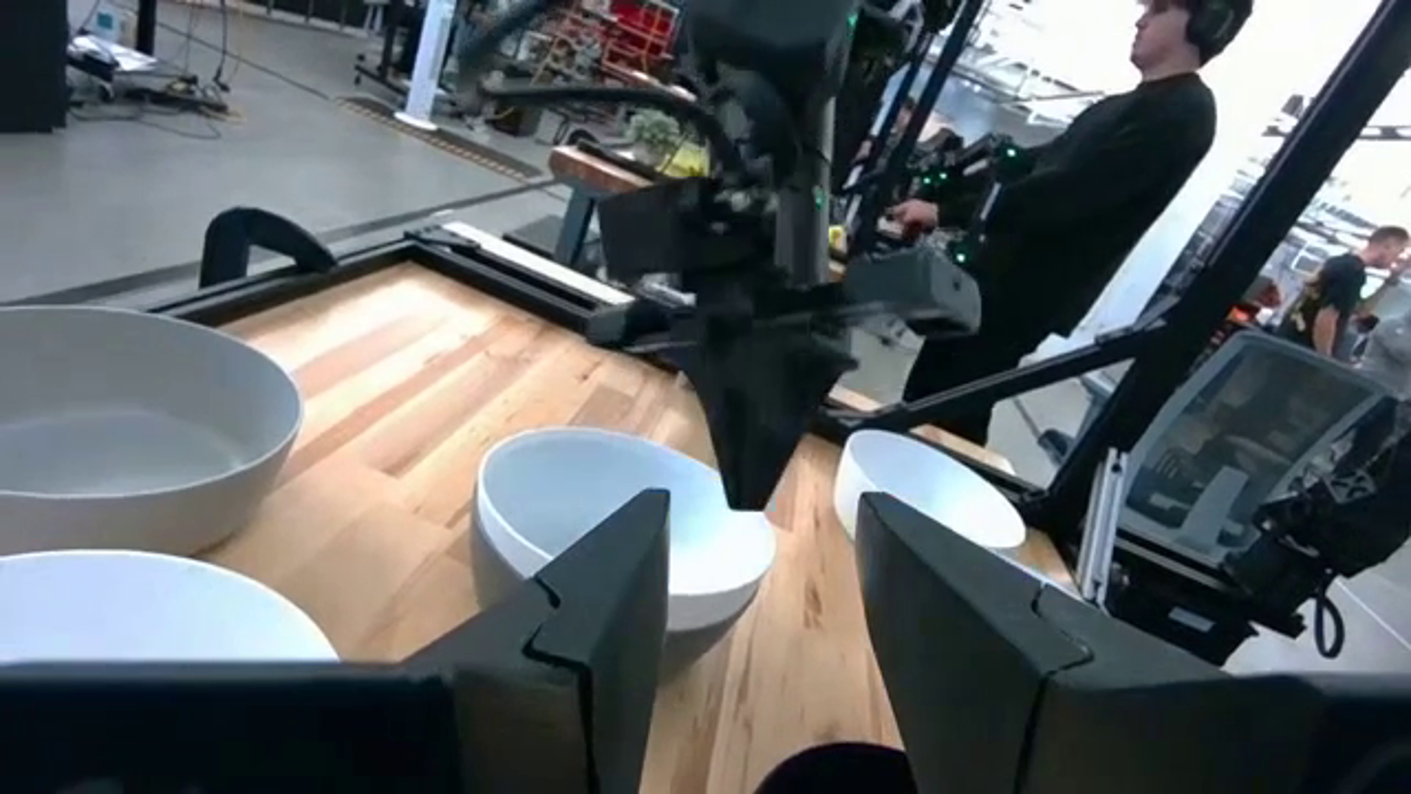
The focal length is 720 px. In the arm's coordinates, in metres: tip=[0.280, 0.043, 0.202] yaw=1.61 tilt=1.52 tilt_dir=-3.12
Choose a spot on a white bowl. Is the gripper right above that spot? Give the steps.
White bowl: pixel (561, 473)
Where the gripper would land: below the image
Error right in the image ≈ -0.039 m
Error up in the image ≈ 0.273 m
Image right, in the arm's axes = (cos(yaw), sin(yaw)) = (cos(1.61), sin(1.61)) = (-0.039, 0.999)
Image up, in the arm's axes = (-sin(yaw), cos(yaw)) = (-0.999, -0.039)
Move = error right × image right + error up × image up = -0.039 × (-0.039, 0.999) + 0.273 × (-0.999, -0.039) = (-0.271, -0.050) m
New position = tip + move = (0.280, 0.043) + (-0.271, -0.050) = (0.009, -0.007) m
Distance to move = √((-0.271)² + (-0.050)²) = 0.276 m
Lined up (within 0.02 m)? 0.276 ≥ 0.02, so no
